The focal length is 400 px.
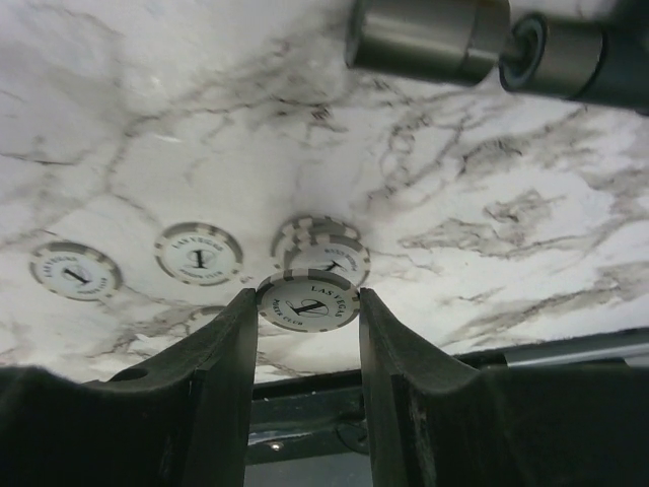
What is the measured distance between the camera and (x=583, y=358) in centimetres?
28.4

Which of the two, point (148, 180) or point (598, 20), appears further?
point (148, 180)

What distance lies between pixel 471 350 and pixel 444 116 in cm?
17.7

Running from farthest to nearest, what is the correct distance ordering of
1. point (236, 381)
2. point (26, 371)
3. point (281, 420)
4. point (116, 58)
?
point (281, 420), point (116, 58), point (236, 381), point (26, 371)

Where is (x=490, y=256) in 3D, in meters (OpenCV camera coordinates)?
(0.084, 0.005, 0.205)

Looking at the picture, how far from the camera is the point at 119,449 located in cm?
5.0

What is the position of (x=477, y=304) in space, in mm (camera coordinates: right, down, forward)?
(88, 35, 233)

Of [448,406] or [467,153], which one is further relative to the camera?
[467,153]

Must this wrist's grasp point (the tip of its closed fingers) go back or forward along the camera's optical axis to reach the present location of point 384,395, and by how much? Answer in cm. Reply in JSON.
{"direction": "back", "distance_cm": 7.5}

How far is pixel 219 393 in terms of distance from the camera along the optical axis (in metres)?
0.083

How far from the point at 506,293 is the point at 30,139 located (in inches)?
9.32

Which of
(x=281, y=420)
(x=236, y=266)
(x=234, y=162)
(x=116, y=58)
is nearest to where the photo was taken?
(x=116, y=58)

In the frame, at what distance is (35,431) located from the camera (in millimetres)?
36

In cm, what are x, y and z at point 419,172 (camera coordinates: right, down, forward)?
(3.8, -3.0, 16.6)

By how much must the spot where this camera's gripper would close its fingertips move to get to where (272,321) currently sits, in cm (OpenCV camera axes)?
(-1.6, 1.1, 1.0)

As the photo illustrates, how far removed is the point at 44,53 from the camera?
0.126 m

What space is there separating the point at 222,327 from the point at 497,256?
15.4cm

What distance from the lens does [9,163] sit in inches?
5.99

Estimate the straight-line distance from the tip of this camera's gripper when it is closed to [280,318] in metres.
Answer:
0.018

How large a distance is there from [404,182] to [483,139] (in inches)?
1.38

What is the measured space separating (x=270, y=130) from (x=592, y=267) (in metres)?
0.187

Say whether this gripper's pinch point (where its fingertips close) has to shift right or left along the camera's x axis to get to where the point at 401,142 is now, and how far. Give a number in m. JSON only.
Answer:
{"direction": "right", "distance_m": 0.035}

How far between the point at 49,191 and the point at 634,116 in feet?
0.773

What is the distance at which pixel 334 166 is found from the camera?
0.531ft

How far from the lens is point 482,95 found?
0.144 metres

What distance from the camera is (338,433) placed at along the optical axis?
33.7 centimetres

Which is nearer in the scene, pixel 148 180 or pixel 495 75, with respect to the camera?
pixel 495 75
